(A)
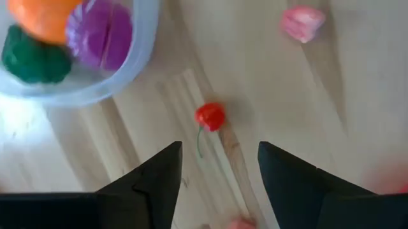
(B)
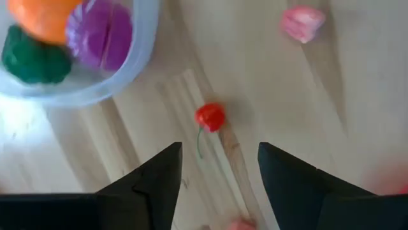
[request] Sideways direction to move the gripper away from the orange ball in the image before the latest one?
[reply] right
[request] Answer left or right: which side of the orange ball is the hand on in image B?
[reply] right
